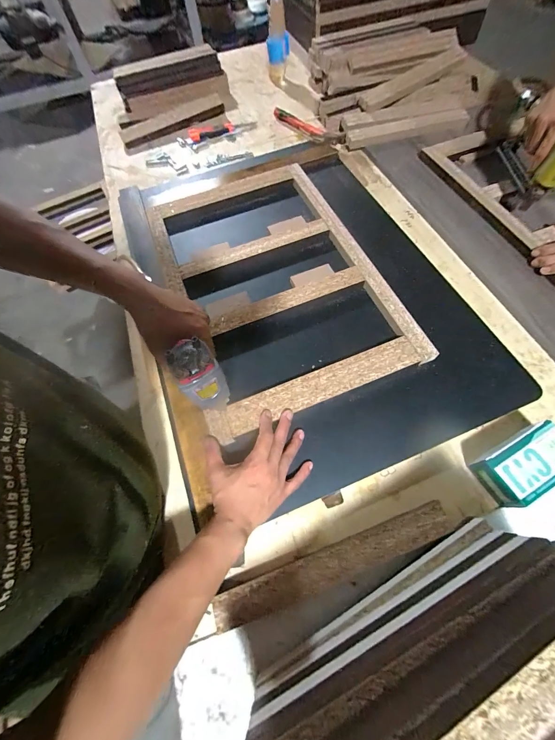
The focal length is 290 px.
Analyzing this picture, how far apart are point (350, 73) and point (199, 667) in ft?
4.33

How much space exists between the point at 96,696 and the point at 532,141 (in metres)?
0.91

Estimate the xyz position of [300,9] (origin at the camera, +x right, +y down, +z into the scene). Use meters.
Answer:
(0.075, -1.143, 0.908)

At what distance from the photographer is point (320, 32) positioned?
2.795 feet

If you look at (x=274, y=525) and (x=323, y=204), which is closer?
(x=274, y=525)

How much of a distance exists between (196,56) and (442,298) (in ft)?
3.48

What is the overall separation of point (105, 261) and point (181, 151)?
69.5 centimetres

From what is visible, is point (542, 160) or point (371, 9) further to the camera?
point (371, 9)

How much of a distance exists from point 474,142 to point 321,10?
60.2 cm

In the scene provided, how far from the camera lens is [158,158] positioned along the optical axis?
800mm

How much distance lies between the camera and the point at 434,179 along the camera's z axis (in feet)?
2.16

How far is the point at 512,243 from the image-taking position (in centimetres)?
56.9

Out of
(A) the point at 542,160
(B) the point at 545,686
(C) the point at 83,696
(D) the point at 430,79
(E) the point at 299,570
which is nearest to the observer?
(B) the point at 545,686

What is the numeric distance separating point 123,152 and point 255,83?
0.51 meters

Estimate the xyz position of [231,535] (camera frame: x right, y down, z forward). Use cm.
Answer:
(-5.1, 18.6, 32.4)

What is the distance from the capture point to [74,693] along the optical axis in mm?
210

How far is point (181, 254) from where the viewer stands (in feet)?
2.07

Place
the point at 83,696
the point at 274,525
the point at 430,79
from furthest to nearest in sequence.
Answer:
the point at 430,79
the point at 274,525
the point at 83,696

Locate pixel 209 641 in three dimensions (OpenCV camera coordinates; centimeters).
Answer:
(-8.1, 32.6, 34.8)

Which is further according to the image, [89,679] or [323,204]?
[323,204]

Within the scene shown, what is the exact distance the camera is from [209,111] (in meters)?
0.85

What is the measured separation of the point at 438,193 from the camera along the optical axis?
2.120 feet

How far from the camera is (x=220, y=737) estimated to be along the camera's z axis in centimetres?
31.2
